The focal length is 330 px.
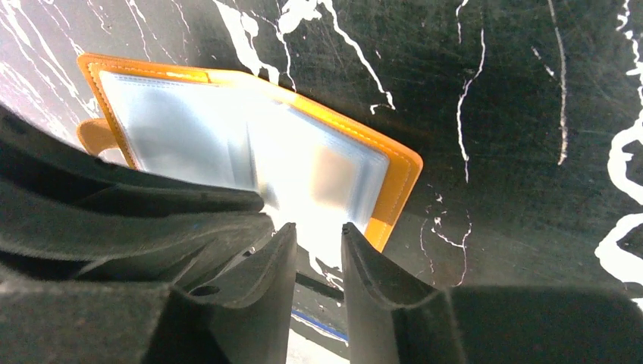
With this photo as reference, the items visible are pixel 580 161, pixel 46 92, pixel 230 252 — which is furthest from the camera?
pixel 46 92

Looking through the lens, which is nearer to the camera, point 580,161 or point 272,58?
point 580,161

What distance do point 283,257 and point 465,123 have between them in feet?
0.240

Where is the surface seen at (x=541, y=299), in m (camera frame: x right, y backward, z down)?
(0.022, -0.033, 0.011)

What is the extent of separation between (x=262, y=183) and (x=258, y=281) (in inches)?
4.03

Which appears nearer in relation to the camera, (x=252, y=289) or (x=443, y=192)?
(x=252, y=289)

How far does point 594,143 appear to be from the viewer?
0.092 m

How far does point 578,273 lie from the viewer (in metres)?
0.123

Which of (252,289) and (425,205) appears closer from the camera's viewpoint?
(252,289)

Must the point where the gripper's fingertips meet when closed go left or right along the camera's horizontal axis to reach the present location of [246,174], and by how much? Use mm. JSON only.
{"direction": "left", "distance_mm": 39}

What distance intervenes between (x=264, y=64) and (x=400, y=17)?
0.062 m

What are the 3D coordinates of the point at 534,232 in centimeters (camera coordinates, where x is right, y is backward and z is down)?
(7.9, -12.1, 1.8)

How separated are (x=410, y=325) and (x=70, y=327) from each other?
0.130 ft

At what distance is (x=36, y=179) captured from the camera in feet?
0.357

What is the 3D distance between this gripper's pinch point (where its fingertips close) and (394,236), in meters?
0.043

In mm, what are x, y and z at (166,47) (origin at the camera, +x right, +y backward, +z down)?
(-77, -162, -69)

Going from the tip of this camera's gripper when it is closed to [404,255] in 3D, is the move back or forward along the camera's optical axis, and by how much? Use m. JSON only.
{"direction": "forward", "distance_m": 0.024}

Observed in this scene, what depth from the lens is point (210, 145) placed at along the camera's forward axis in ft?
0.563

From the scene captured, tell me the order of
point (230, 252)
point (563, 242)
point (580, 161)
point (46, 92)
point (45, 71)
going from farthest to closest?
point (46, 92) > point (45, 71) > point (230, 252) > point (563, 242) > point (580, 161)

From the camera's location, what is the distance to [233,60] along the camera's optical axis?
0.143m

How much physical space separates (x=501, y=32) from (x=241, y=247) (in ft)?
0.476

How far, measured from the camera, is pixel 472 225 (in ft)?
0.443

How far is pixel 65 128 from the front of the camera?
332 millimetres

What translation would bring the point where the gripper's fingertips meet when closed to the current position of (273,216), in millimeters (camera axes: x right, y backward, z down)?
(-26, -42, -1)

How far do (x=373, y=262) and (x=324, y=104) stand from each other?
6.9cm

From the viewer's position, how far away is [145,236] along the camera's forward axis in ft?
0.401

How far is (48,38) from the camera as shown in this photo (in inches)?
8.67
